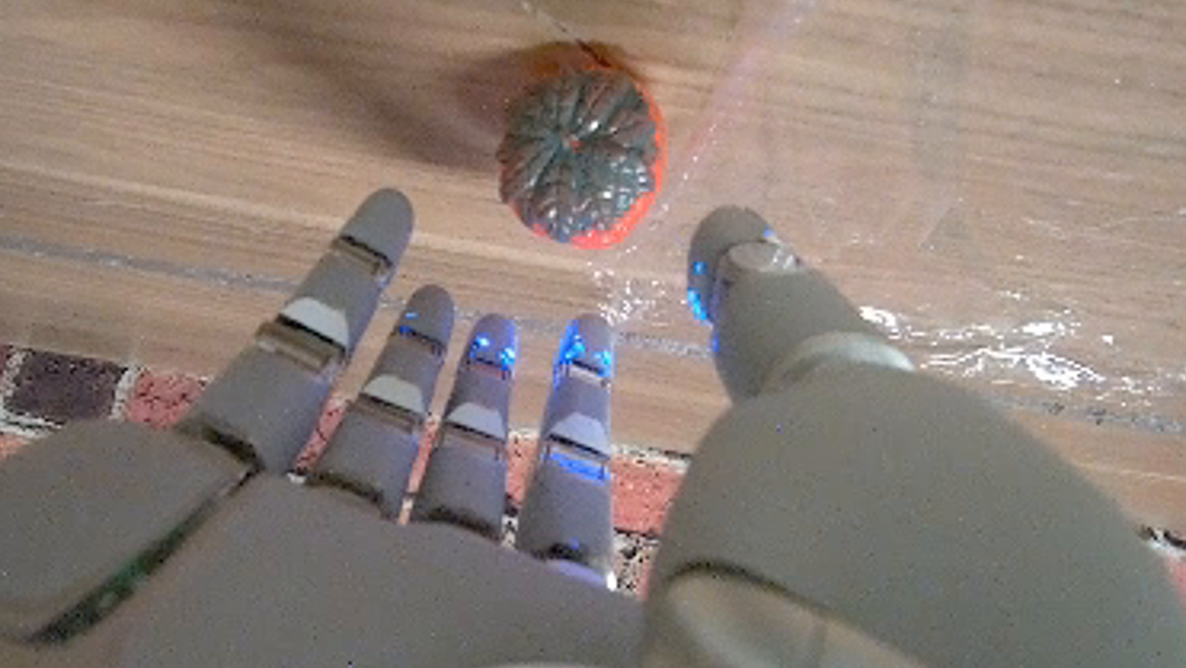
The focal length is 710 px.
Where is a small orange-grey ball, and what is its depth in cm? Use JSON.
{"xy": [580, 142], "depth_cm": 16.3}
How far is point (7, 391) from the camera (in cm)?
57.9
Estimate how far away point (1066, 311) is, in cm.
26.2
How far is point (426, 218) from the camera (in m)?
0.264
